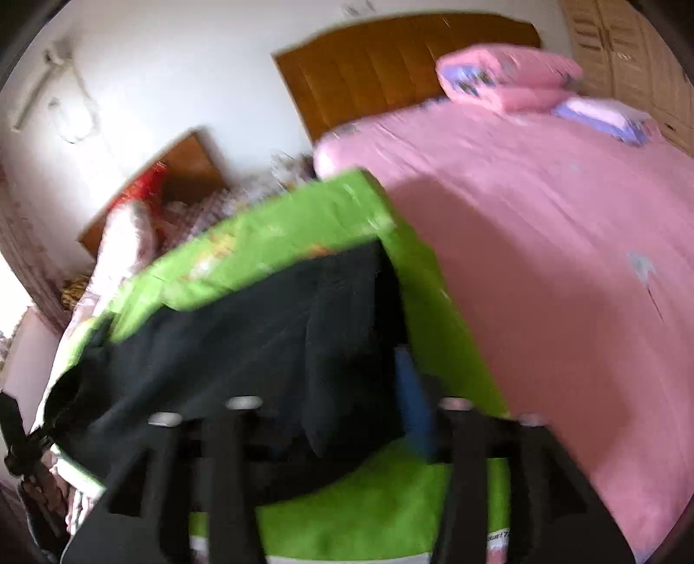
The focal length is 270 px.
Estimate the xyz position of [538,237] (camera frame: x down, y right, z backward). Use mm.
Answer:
(-84, 318, -350)

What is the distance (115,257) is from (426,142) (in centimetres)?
164.4

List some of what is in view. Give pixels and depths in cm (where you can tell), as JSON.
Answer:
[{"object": "pants", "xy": [260, 339]}, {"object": "mat", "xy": [382, 503]}, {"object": "wooden headboard", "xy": [391, 65], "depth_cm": 101.8}, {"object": "pink bed", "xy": [564, 260], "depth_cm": 29.5}]

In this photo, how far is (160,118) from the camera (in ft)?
3.579

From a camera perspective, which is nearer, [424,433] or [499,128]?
[424,433]

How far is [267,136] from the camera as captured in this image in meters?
1.348

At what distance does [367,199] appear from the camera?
0.430 metres

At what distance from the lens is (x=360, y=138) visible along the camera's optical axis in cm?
95.8

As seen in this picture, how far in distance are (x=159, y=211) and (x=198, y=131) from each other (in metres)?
0.530

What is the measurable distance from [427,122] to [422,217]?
69.6 centimetres

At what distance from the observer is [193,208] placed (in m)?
1.425

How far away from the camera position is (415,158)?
0.678 m

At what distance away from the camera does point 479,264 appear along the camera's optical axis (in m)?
0.357

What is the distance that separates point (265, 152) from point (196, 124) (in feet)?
1.608

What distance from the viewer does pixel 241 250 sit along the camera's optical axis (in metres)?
0.471

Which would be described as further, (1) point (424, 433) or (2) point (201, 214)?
(2) point (201, 214)

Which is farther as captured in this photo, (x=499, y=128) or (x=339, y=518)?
(x=499, y=128)

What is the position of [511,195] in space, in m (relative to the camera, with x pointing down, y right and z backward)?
(-0.193, 0.341, -0.448)
